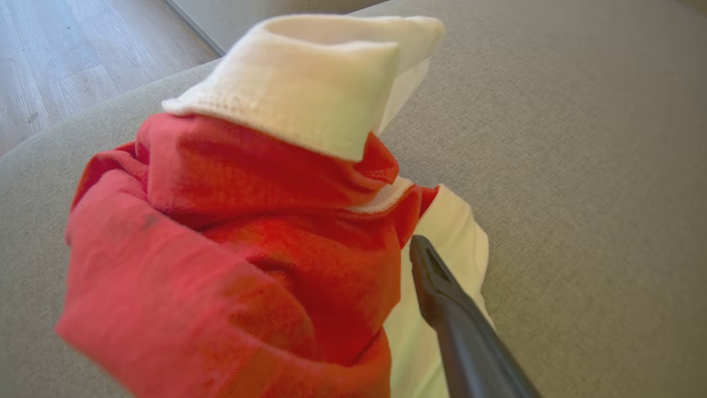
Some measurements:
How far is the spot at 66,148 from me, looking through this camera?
8.3 in

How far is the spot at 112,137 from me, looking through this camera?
8.5 in

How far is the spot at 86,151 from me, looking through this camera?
8.4 in

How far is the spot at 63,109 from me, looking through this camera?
28.4 in

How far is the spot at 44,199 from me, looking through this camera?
7.9 in

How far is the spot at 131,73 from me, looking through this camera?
31.7 in

